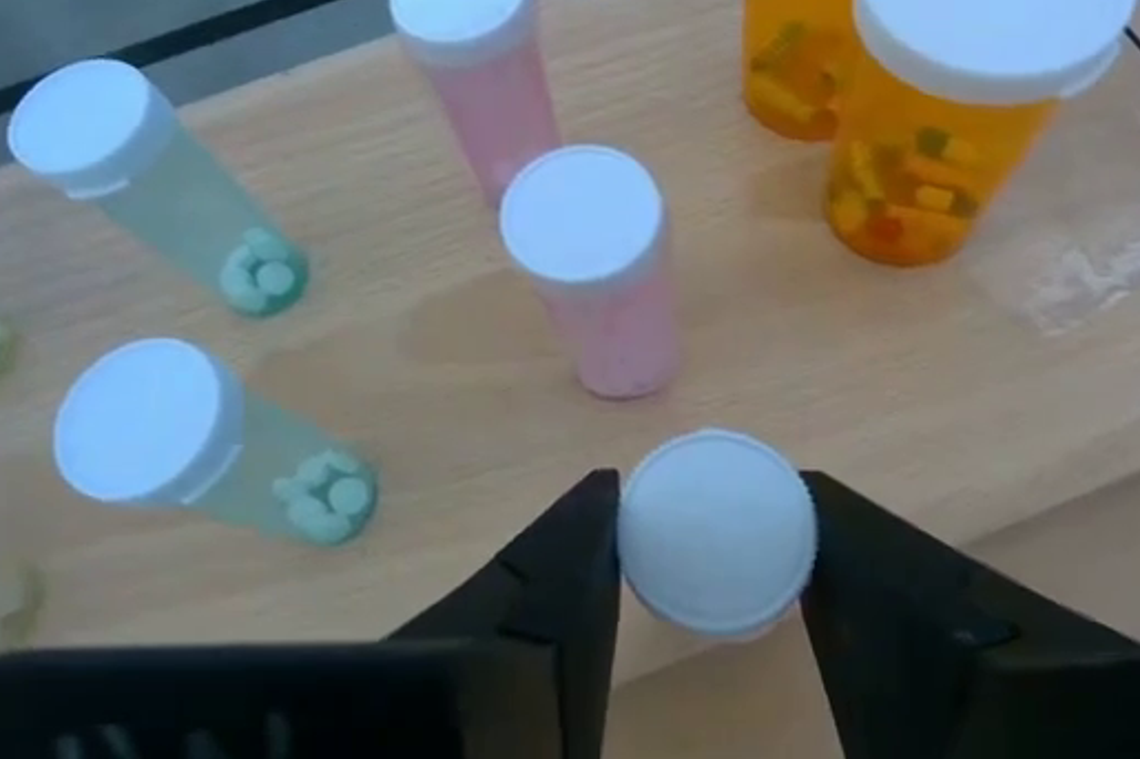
To grasp the white-capped bottle, the gripper must open about 1 in.
In the comparison between the light-wood shelf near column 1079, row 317 and the pink bottles, the closer to the camera is the pink bottles.
